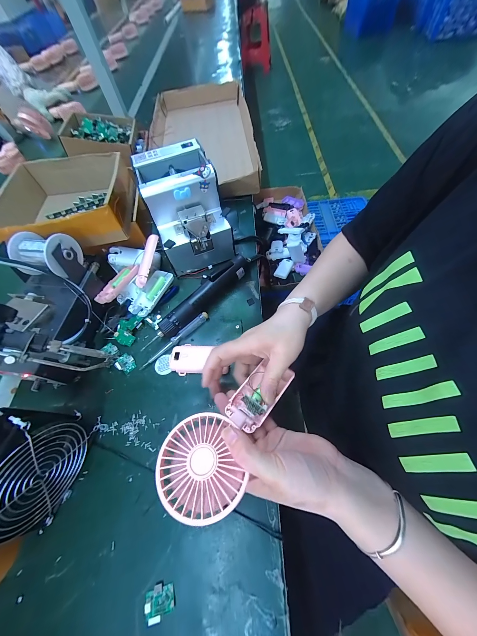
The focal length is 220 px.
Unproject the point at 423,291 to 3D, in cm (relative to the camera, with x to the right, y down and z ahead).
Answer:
(16.4, -2.4, 19.5)

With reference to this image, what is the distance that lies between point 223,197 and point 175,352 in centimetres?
39.0

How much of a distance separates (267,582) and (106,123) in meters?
0.896

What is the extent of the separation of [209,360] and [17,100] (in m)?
1.322

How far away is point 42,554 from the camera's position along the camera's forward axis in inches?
10.47

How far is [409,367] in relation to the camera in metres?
0.203

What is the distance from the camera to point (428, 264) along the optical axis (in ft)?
0.638

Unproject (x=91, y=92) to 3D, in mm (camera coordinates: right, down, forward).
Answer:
(-618, -948, 928)

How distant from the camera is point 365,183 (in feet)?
5.277

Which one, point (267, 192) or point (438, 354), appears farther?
point (267, 192)

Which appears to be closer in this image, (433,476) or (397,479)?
(433,476)

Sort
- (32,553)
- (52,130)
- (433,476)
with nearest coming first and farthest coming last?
(433,476), (32,553), (52,130)

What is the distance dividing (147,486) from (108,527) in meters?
0.059

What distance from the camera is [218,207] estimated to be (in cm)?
40.3

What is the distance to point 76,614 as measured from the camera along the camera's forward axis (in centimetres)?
23.7

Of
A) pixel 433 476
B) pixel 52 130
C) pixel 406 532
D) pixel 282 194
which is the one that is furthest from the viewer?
pixel 282 194

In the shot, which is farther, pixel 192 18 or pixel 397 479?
pixel 192 18

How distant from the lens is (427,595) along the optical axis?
0.601ft

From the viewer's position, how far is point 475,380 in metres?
0.160

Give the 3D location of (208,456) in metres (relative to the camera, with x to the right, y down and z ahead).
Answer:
(-0.029, 0.132, 0.210)

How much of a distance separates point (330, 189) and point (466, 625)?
1.926 m

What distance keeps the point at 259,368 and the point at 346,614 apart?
44.4 centimetres

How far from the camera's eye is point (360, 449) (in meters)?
0.246
